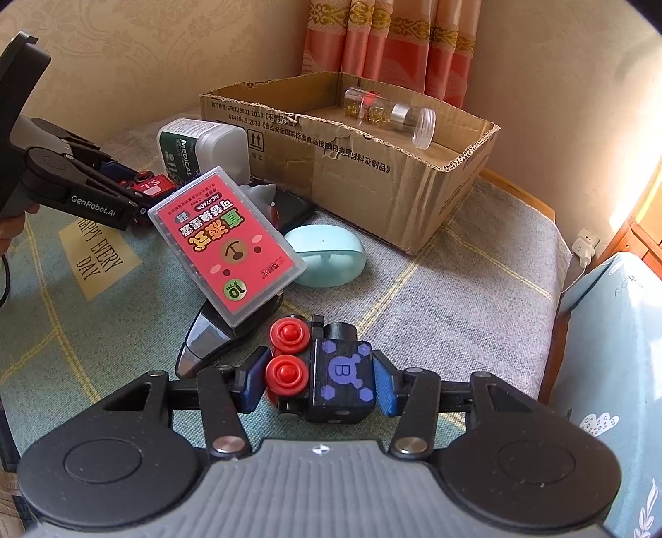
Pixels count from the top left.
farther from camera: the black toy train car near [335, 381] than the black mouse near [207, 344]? no
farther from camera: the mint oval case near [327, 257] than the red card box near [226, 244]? yes
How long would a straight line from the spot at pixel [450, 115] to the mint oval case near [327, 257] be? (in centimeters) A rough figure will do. My estimate is 30 centimeters.
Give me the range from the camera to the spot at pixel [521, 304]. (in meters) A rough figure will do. Roughly 0.21 meters.
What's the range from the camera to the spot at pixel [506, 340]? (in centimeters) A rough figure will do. Roughly 19 centimeters from the viewpoint.
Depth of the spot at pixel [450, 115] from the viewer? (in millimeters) Approximately 336 millimeters.
